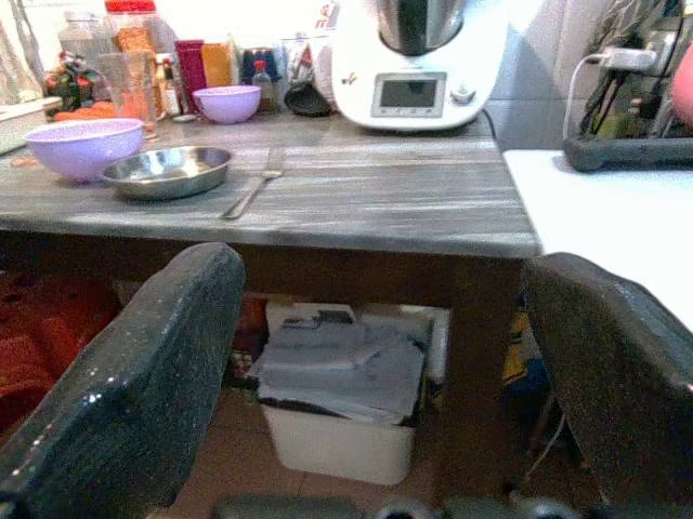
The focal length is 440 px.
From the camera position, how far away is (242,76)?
3.265 feet

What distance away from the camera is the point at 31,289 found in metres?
0.849

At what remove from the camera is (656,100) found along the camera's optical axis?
61.5 cm

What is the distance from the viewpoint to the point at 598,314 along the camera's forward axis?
74 millimetres

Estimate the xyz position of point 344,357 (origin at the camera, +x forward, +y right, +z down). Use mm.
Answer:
(905, -5, 213)

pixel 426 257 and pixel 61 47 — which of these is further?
pixel 61 47

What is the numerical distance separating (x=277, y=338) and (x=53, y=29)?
3.126ft

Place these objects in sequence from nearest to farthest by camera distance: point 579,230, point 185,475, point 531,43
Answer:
point 185,475 → point 579,230 → point 531,43

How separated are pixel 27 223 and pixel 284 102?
60.7 centimetres

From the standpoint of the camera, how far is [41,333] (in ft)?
2.481

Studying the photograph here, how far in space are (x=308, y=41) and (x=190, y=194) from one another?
1.917 feet

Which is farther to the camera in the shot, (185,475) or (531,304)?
(531,304)

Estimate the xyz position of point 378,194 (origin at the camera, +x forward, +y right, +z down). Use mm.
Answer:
(485, 34, -66)

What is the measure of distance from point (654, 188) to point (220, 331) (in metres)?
0.551

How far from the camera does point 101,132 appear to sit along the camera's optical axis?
24.93 inches

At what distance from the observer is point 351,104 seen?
2.443 ft

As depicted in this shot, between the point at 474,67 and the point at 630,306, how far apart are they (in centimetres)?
72.5

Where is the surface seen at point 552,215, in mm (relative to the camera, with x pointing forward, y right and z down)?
(426, 199, -37)

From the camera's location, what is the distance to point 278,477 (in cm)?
97.1

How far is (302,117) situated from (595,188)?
61.5 centimetres

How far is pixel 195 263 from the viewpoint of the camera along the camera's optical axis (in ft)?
0.278

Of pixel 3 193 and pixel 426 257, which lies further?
pixel 3 193

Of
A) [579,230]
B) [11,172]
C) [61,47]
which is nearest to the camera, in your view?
[579,230]
